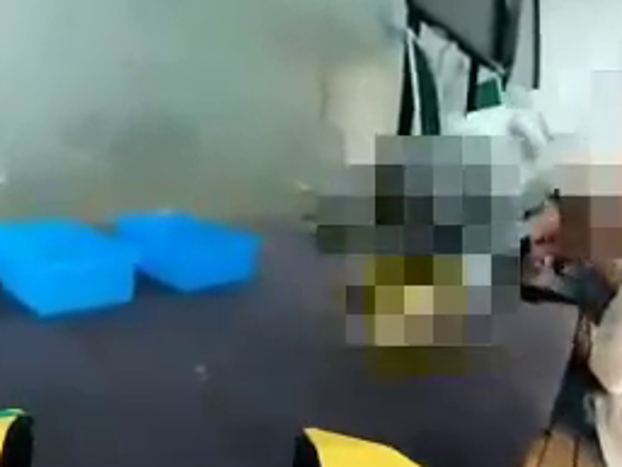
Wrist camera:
depth check: point (216, 153) beyond point (497, 119)? (Y/N) Answer: Y.
From the camera's viewpoint, is point (204, 352) closer in than point (223, 143)? (Y/N) Answer: Y.
What's the z-distance of point (219, 202) from the camera? No need to be exact. Tell me briefly. Answer: It's 1030 millimetres away.
depth from camera for point (112, 313)
No need to be exact. Tell me briefly. Answer: Looks like 470 millimetres.
